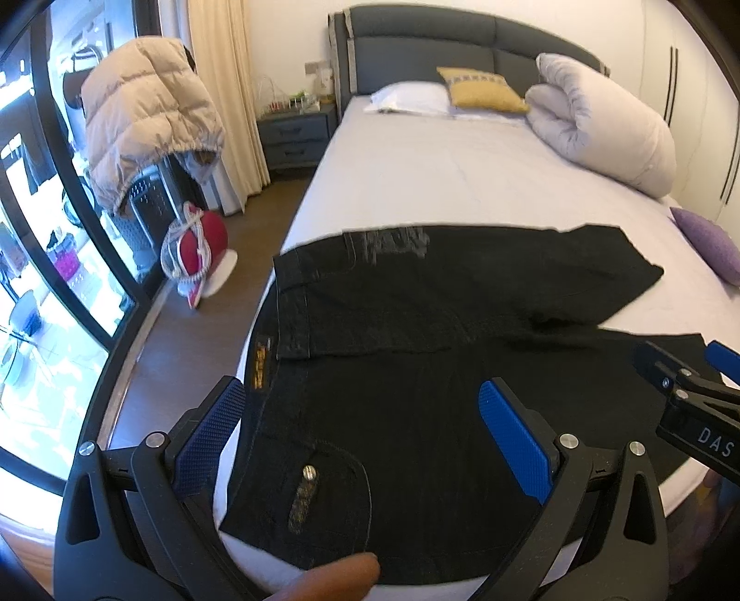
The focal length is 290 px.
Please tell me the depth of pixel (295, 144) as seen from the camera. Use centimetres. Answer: 152.3 cm
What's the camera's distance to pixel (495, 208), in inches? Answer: 19.2 in
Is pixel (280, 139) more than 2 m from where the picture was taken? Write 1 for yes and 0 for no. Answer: 0
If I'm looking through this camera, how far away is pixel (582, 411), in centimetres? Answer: 21.5 cm
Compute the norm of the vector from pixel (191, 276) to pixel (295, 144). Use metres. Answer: 1.028 m
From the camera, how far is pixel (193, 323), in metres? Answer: 1.049 m
